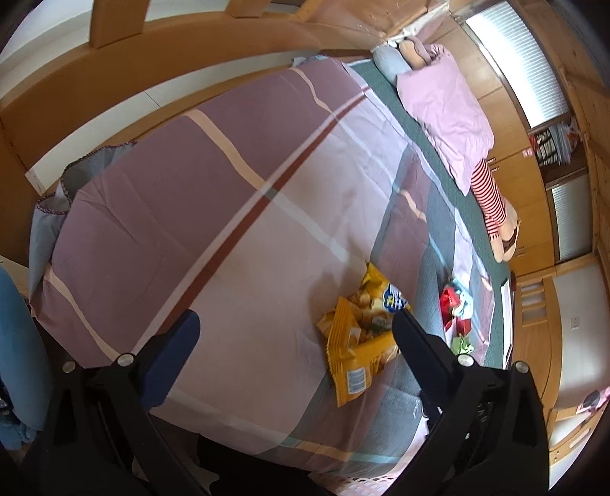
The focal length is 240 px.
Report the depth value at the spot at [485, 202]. approximately 0.819 m
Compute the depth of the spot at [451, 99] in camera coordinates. approximately 0.561 m
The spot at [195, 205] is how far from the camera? approximately 0.178 m
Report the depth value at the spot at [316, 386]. approximately 0.199 m
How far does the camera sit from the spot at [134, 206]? approximately 0.143 m
